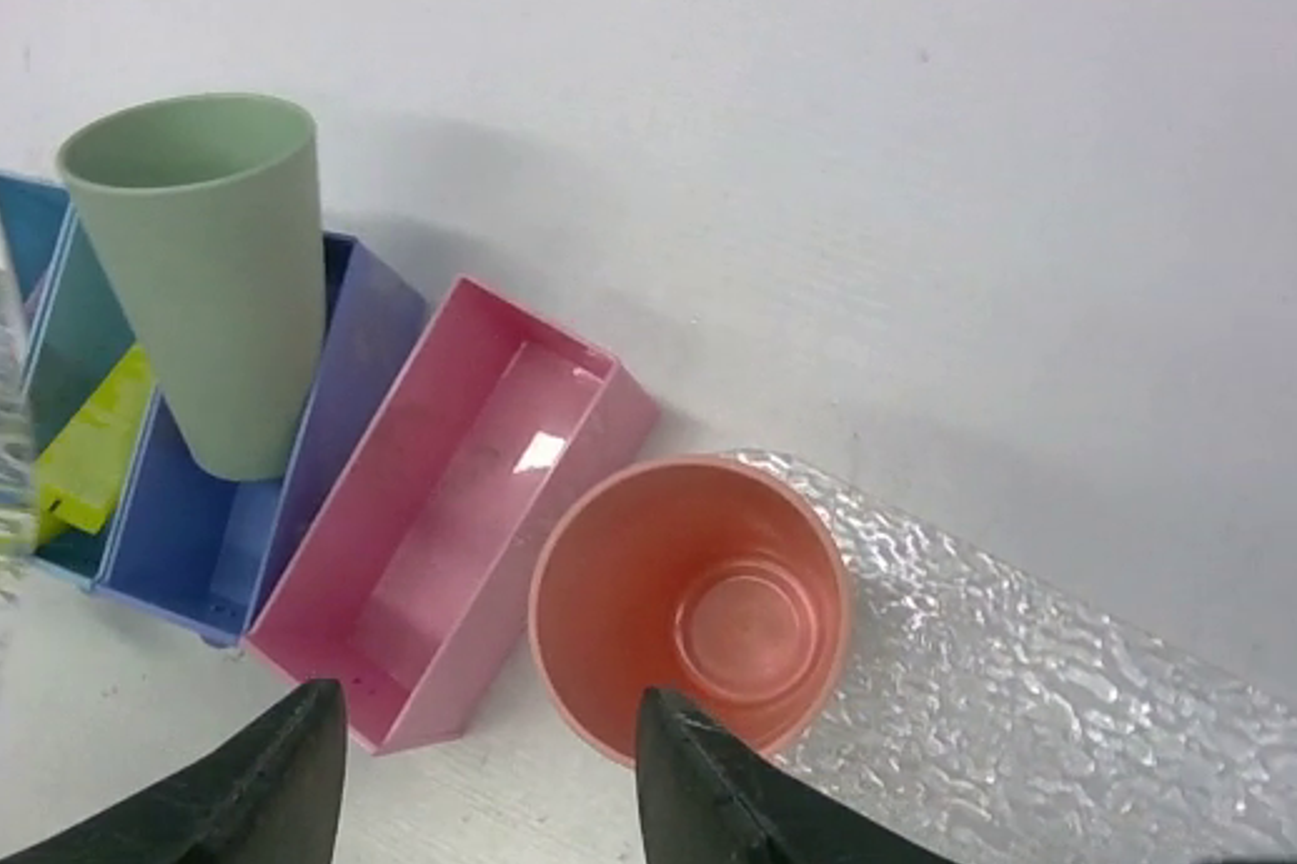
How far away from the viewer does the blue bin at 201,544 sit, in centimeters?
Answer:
46 cm.
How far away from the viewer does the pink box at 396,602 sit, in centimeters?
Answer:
44 cm.
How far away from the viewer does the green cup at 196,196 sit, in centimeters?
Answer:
30 cm.
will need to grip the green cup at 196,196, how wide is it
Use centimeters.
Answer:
7 cm.
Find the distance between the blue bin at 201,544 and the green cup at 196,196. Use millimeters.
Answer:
189 mm.
